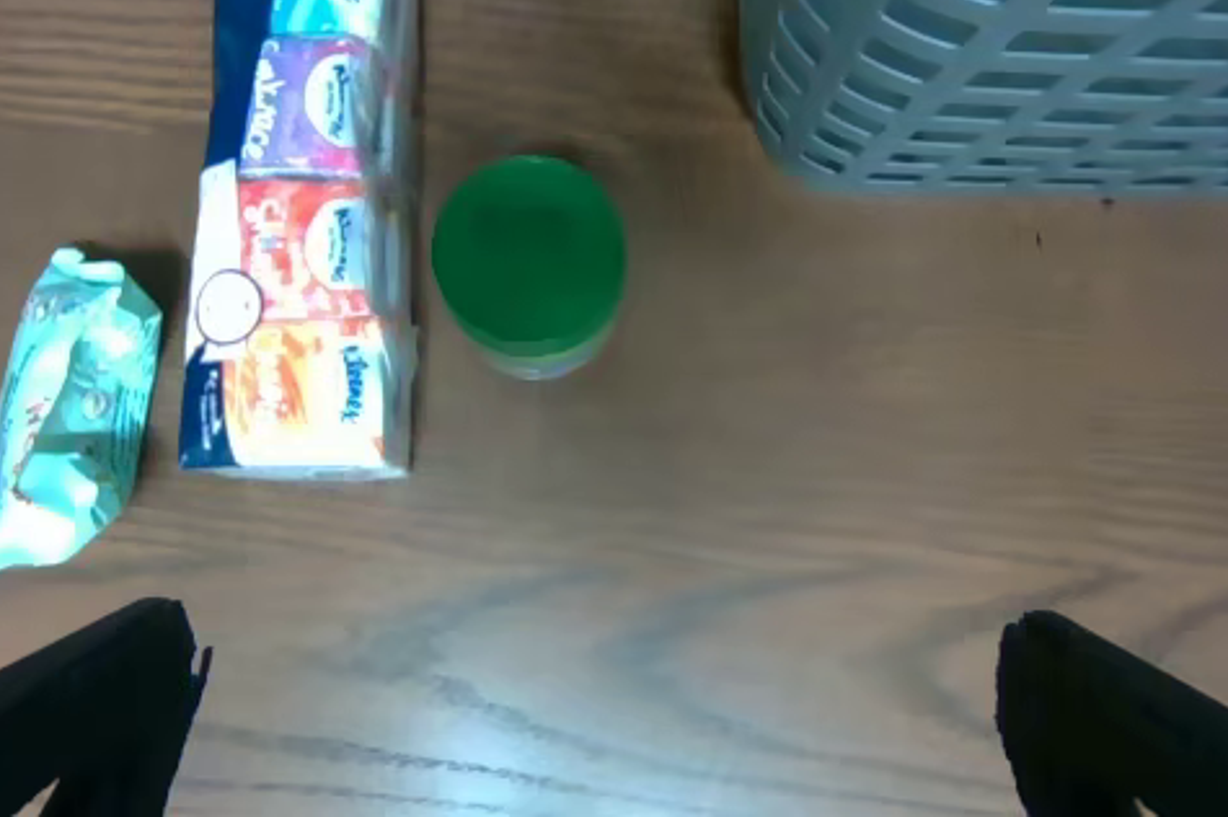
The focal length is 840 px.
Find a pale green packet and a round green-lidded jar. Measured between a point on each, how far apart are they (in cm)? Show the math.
Pale green packet: pixel (60, 466), depth ≈ 30.1 cm
Round green-lidded jar: pixel (531, 239), depth ≈ 28.1 cm
Gap in the image plane ≈ 18.9 cm
Depth gap = 30.1 - 28.1 = 2.0 cm
Distance = sqrt(gap in the image plane^2 + depth gap^2) = sqrt(18.9^2 + 2.0^2) = 19.0 cm
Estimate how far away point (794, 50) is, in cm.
26.4
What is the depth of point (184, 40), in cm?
37.8
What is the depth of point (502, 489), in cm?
34.9
